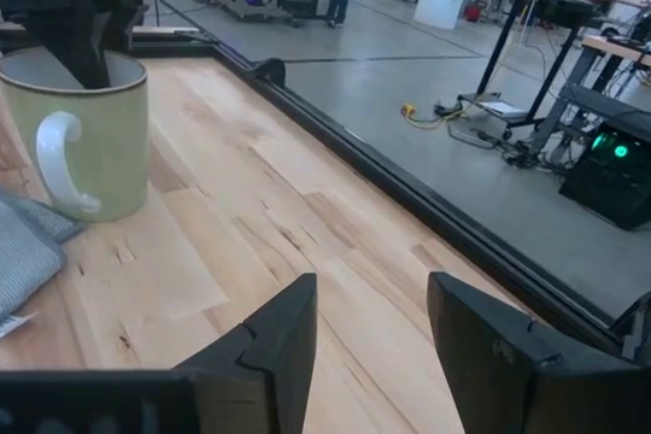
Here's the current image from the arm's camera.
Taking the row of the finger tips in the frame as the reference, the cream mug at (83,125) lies above it.
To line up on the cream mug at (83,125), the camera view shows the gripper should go up.
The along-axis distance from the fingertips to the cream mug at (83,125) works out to 17.7 centimeters.
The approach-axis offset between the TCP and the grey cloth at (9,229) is 17.4 centimeters.
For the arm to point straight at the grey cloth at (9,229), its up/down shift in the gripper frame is 5.4 centimeters down.
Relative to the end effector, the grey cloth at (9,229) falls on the left.
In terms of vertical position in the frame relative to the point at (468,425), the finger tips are further up.
